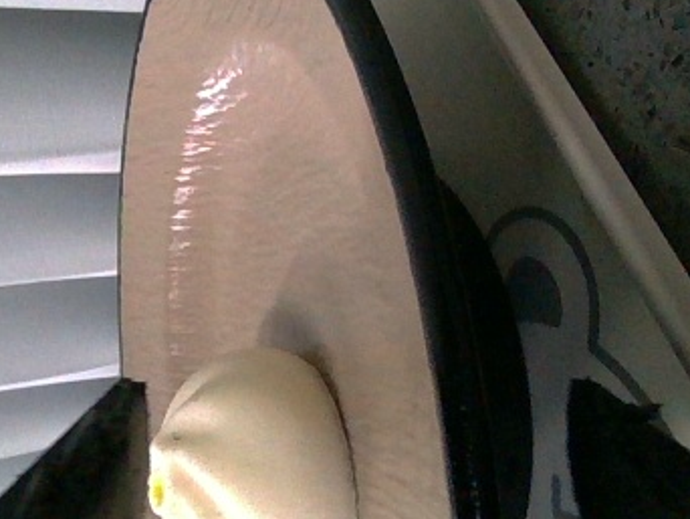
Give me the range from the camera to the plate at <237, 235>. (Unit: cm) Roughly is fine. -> 24 cm
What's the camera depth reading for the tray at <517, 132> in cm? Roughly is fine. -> 14 cm
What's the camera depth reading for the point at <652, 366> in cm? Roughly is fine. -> 12 cm
